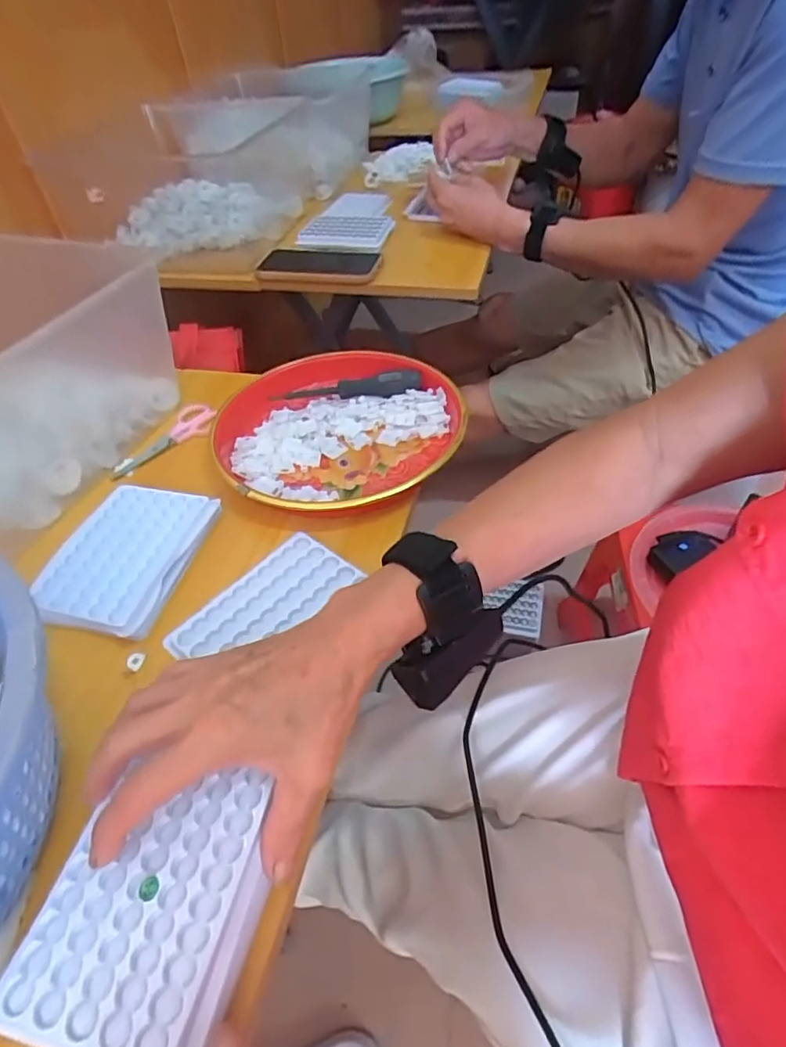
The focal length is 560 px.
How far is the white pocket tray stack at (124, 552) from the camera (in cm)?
41.8
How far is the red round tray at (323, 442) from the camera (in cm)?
50.0
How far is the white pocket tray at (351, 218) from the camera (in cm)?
85.1
